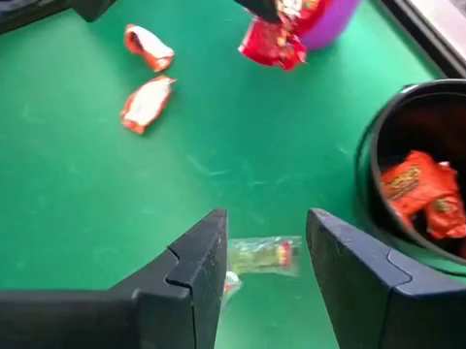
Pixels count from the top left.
<question>Is the orange-wrapped candy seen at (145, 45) narrow enough for gripper fingers that max out at 0.06 meters? Answer yes or no.</question>
<answer>yes</answer>
<question>Assuming the camera doesn't move, which way should the orange-wrapped candy be pushed sideways so it sits in the horizontal centre of the image?</question>
<answer>right</answer>
